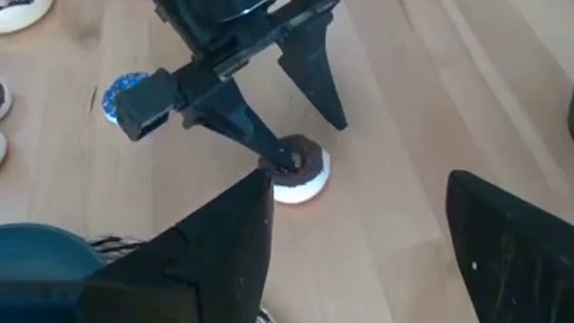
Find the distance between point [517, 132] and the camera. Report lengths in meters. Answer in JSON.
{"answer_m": 0.320}
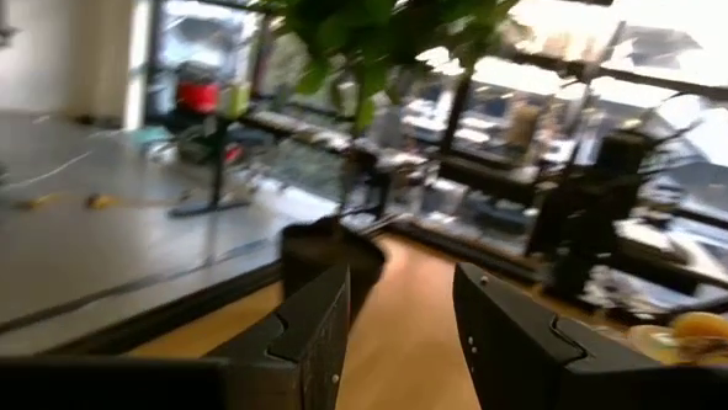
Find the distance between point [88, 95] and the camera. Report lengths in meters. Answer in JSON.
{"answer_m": 4.584}
